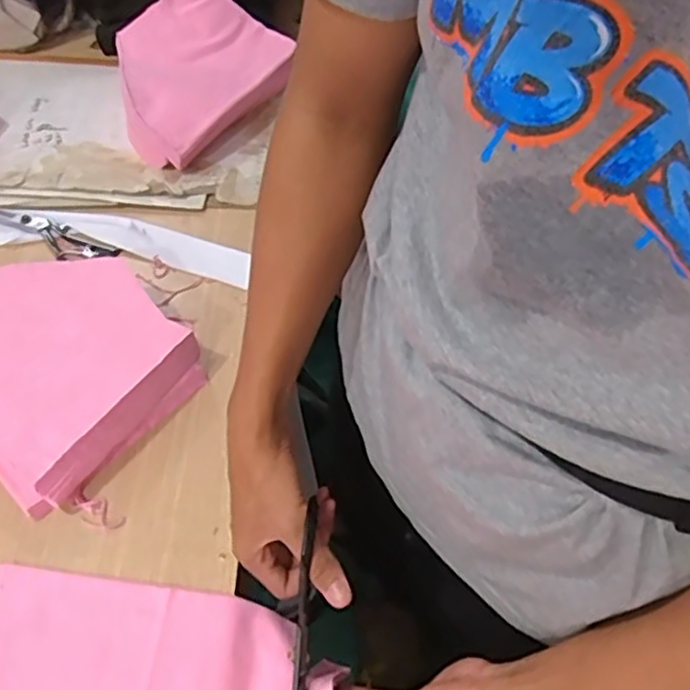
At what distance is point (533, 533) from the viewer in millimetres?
388

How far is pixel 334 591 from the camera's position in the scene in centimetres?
49.8

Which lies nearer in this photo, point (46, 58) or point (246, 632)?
point (246, 632)

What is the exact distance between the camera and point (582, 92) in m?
0.245

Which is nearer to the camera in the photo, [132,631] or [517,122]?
[517,122]

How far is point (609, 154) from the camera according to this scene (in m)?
0.261

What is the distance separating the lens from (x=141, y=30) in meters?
0.838

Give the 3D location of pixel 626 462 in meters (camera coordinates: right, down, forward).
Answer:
(0.133, 0.055, 0.336)

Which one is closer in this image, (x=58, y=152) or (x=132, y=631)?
(x=132, y=631)

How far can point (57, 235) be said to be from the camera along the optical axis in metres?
0.765

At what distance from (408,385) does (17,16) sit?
90.2 centimetres

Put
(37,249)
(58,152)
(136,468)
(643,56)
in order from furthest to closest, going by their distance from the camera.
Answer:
(58,152) → (37,249) → (136,468) → (643,56)

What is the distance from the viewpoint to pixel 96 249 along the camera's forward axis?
75.5 centimetres

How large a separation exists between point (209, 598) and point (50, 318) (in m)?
0.312

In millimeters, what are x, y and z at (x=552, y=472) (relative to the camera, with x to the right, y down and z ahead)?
(111, 67, 376)

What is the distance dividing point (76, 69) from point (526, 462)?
0.894 meters

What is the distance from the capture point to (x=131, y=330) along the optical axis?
64.4cm

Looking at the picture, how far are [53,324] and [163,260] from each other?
0.515ft

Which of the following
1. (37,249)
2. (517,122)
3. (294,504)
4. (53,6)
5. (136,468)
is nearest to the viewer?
(517,122)

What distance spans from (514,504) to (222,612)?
28.1 cm

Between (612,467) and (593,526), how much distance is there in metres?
0.058

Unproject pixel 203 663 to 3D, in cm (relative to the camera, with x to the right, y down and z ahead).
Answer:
(-11.2, 24.7, 52.9)

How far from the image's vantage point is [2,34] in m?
0.934
